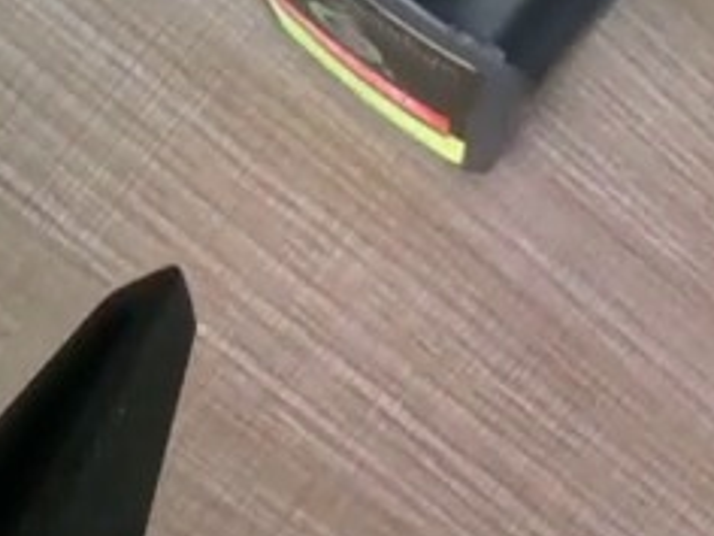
Question: distance camera the surface at (x=19, y=249)
A. 5.0 cm
B. 24.1 cm
C. 11.0 cm
Answer: B

Question: Estimate how far from the lens the surface at (x=276, y=425) is.
A. 51.0 cm
B. 23.6 cm
C. 10.9 cm
Answer: B

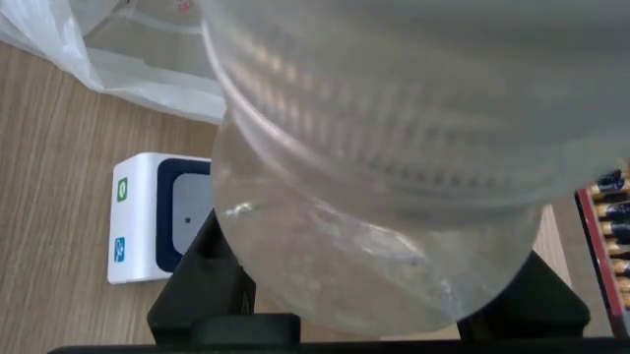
Question: distance camera the surface at (x=99, y=69)
A. 21.4 cm
B. 84.3 cm
C. 42.5 cm
D. 10.8 cm
Answer: A

Question: Estimate how far from the lens the surface at (x=47, y=99) is.
A. 15.3 cm
B. 9.5 cm
C. 39.7 cm
D. 24.6 cm
Answer: D

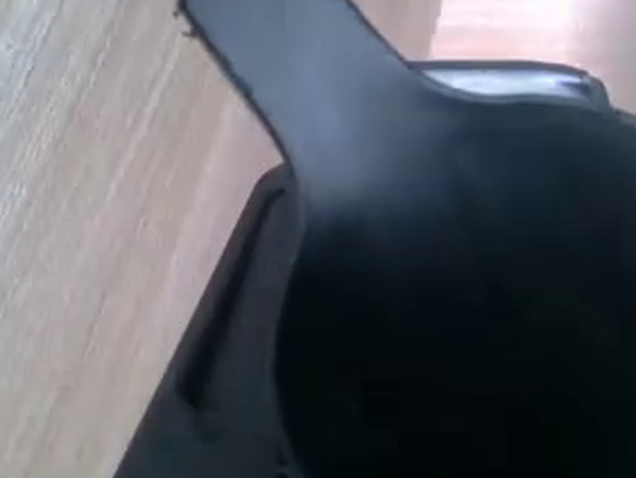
Question: distance camera the surface at (x=132, y=21)
A. 36.0 cm
B. 52.9 cm
Answer: A

Question: Estimate how far from the lens the surface at (x=501, y=23) is.
A. 64.8 cm
B. 32.2 cm
Answer: A

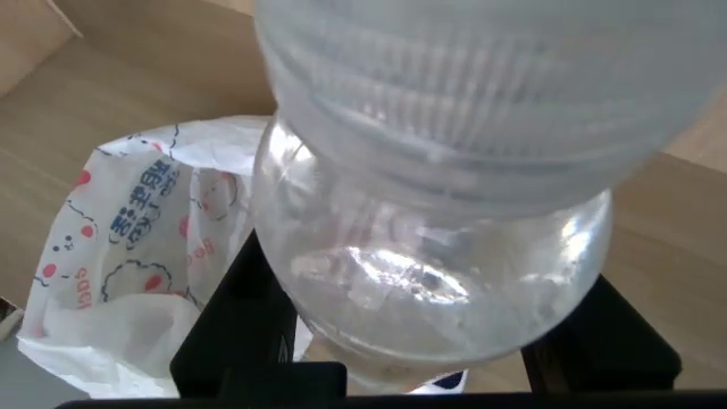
Question: distance camera the surface at (x=75, y=199)
A. 16.1 cm
B. 34.2 cm
Answer: B

Question: Estimate how far from the lens the surface at (x=629, y=220) is.
A. 89.1 cm
B. 40.7 cm
Answer: B

